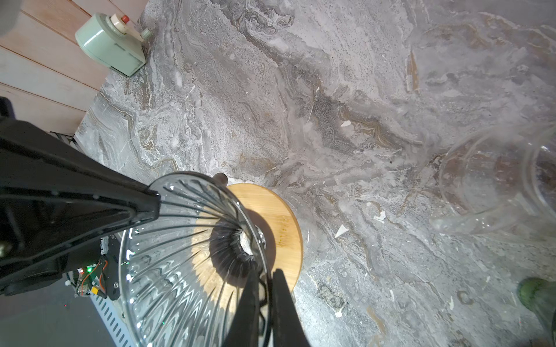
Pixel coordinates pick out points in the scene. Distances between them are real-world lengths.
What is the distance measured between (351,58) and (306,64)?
6.2 centimetres

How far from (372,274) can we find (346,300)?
0.145ft

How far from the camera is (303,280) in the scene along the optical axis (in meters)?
0.256

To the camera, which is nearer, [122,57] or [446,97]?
[446,97]

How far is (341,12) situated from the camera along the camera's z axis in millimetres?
278

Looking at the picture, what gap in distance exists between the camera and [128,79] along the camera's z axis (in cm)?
40.9

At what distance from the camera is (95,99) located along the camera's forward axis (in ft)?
1.444

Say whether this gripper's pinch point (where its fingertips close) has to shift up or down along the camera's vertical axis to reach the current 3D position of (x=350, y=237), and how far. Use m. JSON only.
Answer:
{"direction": "down", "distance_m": 0.030}

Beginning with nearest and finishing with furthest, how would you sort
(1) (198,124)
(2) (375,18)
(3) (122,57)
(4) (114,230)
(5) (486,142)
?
(4) (114,230)
(5) (486,142)
(2) (375,18)
(1) (198,124)
(3) (122,57)

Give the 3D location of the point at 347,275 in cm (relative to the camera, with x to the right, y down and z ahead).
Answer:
(10.3, 12.3, 24.0)

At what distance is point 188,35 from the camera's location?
367mm

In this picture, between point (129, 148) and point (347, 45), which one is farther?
point (129, 148)

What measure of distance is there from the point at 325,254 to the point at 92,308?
17.51 inches

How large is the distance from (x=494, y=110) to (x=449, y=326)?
222 mm

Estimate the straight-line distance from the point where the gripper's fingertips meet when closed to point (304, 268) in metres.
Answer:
0.186

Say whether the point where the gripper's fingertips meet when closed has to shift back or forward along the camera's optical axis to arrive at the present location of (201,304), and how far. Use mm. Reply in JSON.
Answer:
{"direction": "forward", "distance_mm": 40}

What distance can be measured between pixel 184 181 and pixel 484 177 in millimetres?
300

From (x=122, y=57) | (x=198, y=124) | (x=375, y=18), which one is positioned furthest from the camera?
(x=122, y=57)

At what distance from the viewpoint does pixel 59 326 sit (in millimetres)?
391

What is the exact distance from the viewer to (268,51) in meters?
0.309

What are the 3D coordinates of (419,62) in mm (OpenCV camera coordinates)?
(192, -125, 240)

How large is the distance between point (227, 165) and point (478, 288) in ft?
1.069

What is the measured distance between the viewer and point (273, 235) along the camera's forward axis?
154mm

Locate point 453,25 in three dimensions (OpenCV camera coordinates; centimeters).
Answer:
(22.6, -16.2, 23.3)

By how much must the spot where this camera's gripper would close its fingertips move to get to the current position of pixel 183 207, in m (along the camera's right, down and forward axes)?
(-0.056, -0.026, 0.042)

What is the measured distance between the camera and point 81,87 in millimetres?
481

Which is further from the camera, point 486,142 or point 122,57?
point 122,57
